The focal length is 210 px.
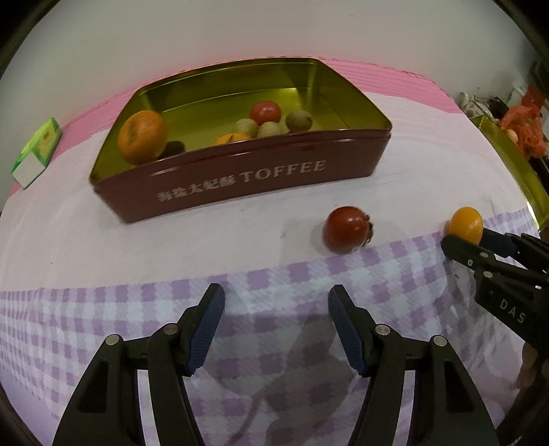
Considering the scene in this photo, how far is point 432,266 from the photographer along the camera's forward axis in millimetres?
130

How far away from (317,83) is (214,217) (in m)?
0.22

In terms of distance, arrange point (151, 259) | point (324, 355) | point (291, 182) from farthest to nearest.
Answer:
point (291, 182) > point (151, 259) > point (324, 355)

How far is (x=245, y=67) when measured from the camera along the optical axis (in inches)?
7.87

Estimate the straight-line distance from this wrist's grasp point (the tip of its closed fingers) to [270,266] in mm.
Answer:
13

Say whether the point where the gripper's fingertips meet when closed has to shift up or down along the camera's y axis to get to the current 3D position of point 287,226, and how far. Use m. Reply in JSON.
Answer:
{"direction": "up", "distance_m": 0.038}

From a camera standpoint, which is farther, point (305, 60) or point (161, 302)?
point (305, 60)

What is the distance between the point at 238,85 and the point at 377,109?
178mm

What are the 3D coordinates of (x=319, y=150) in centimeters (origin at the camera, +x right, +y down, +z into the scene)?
(2.9, -5.4, 13.0)

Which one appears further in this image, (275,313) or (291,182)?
(291,182)

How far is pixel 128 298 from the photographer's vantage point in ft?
0.38

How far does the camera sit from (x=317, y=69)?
0.21 metres

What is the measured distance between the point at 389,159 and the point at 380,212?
7.2 cm

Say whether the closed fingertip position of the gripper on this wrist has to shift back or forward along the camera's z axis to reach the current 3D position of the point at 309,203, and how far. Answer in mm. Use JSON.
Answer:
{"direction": "forward", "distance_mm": 23}

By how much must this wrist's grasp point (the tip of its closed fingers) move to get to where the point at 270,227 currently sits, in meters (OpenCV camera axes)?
(-0.003, -0.037, 0.013)

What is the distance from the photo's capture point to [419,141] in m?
0.20

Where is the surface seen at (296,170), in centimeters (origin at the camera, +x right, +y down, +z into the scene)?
(1.5, -4.3, 14.3)

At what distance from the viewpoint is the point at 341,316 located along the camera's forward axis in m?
0.09

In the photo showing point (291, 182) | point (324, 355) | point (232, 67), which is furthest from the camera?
point (232, 67)

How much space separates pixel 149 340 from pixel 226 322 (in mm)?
57

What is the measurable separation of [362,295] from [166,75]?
474mm

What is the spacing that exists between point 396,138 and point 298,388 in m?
0.26

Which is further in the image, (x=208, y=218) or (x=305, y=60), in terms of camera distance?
(x=305, y=60)

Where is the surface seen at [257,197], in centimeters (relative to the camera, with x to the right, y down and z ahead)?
(-1.3, -2.6, 15.5)

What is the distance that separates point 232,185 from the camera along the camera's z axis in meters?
0.14

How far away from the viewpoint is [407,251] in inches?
5.32

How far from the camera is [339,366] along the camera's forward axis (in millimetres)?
102
